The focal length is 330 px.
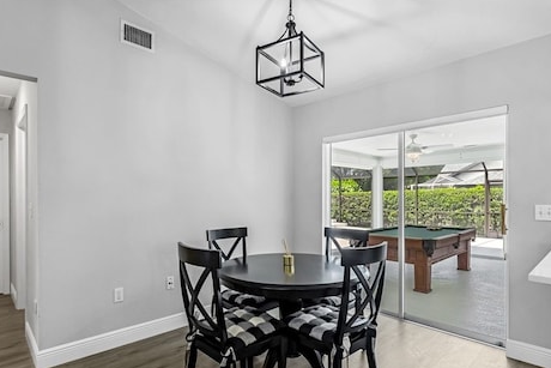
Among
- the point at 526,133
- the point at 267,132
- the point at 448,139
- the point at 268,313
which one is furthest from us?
the point at 267,132

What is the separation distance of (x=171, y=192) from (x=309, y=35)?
77.5 inches

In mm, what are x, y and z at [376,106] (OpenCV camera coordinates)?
(1109, -855, 3831)

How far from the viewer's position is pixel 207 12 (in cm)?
303

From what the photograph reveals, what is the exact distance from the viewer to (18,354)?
2598 mm

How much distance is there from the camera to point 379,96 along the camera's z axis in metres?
3.81

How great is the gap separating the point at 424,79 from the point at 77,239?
3531mm

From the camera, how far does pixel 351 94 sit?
13.3 ft

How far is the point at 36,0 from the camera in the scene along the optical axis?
251 cm

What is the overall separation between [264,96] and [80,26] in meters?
2.12

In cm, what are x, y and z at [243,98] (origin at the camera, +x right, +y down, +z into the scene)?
(-39, -101, 402)

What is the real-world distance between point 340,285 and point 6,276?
15.4 ft

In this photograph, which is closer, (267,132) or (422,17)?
(422,17)

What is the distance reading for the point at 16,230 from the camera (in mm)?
3856

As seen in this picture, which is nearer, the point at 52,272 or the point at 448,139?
the point at 52,272

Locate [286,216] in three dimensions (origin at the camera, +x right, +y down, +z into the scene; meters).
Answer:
(0.14, 0.45, 4.58)

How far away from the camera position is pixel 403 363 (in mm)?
2601

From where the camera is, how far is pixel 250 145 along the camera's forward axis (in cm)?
409

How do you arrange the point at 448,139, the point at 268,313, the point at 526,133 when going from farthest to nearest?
the point at 448,139 → the point at 526,133 → the point at 268,313

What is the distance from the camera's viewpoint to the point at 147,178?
3103 millimetres

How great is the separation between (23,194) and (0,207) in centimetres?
131

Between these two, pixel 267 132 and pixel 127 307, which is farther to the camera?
pixel 267 132

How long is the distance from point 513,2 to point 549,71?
0.65m
